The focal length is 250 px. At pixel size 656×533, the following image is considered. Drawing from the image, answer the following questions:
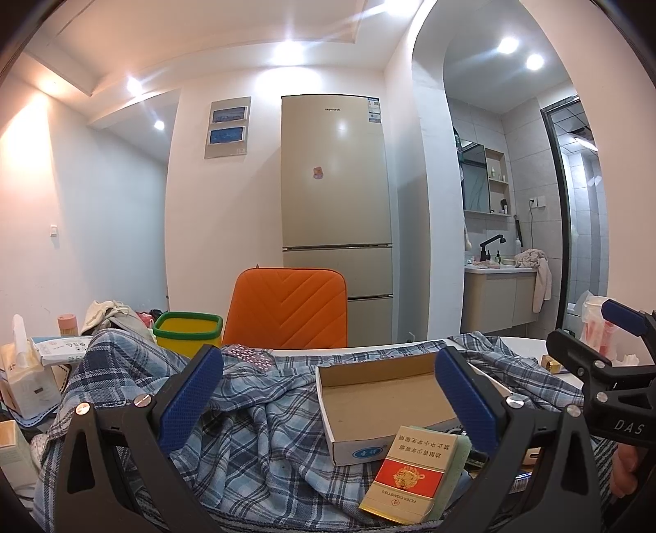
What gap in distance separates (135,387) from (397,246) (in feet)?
5.705

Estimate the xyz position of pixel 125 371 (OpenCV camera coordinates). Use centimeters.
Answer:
(-15.6, 7.6, 13.7)

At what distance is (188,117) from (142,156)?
166.1 centimetres

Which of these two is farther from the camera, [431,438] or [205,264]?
[205,264]

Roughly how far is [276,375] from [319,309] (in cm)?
22.6

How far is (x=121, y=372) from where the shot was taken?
0.134m

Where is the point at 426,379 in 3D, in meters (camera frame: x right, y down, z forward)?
(0.172, 0.182, 0.384)

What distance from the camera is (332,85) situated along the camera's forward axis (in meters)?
1.538

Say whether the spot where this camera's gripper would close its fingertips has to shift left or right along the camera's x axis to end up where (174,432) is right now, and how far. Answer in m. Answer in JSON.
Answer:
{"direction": "left", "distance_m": 0.050}

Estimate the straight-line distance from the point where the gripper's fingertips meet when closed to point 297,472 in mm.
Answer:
179

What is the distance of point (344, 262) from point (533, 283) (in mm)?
1421

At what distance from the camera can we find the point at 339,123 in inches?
43.22

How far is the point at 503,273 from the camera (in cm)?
131.7

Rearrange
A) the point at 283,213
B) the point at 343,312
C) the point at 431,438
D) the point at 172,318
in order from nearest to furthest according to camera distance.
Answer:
the point at 431,438, the point at 172,318, the point at 343,312, the point at 283,213

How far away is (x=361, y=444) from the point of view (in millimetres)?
206

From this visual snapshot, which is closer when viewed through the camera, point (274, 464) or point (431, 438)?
point (431, 438)

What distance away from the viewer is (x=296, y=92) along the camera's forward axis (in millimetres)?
1521

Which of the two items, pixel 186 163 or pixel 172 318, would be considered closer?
pixel 172 318

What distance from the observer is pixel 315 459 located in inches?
8.71

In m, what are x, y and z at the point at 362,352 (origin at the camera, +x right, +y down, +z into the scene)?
(0.078, 0.171, 0.524)

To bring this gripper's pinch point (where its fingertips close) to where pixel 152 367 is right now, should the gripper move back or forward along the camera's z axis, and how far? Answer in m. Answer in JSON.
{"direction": "forward", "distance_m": 0.051}

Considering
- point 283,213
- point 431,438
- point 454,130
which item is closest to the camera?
point 431,438

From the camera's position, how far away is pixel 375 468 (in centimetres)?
20.5

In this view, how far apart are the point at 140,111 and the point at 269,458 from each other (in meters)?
2.839

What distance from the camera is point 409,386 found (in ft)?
1.212

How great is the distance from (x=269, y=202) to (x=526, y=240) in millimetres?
2120

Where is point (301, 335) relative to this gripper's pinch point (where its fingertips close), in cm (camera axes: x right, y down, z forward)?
(-6.2, 12.0, 48.9)
